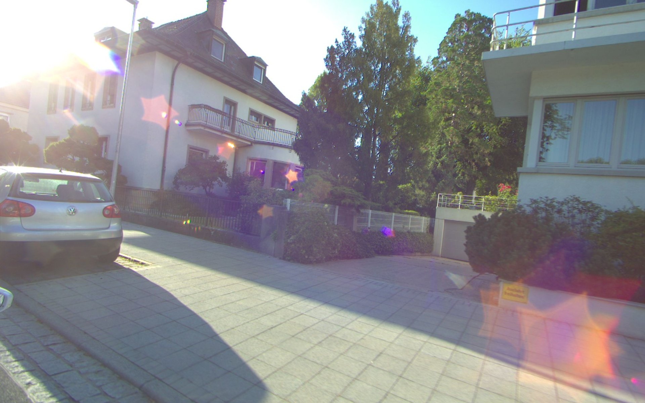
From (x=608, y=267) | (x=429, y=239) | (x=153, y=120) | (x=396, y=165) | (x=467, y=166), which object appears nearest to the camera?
(x=608, y=267)

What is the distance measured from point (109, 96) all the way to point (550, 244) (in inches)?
829

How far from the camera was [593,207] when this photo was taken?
21.5ft

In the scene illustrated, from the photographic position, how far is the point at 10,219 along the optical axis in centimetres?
446

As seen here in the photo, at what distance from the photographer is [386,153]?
14230 mm

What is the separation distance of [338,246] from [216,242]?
3.17 meters

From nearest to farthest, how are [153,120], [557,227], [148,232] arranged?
[557,227]
[148,232]
[153,120]

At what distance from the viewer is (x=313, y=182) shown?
9120mm

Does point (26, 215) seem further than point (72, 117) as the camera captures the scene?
No

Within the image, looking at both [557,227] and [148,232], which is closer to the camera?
[557,227]

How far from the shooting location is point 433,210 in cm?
2246

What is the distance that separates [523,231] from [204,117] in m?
17.1

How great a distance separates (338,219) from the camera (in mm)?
10326

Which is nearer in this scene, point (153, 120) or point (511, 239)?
point (511, 239)

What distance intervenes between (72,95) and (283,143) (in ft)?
44.4

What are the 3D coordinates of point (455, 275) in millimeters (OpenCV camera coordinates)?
(3251, 1539, 8213)

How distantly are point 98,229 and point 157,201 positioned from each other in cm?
1065

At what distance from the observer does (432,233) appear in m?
19.9

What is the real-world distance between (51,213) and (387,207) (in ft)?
50.5

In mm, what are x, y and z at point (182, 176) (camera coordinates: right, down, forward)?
(-6750, -1562, 15854)

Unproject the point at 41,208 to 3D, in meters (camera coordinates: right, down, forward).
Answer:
(-3.95, -0.03, 4.64)

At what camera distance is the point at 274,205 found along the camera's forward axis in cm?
775

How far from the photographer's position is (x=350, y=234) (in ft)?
31.8
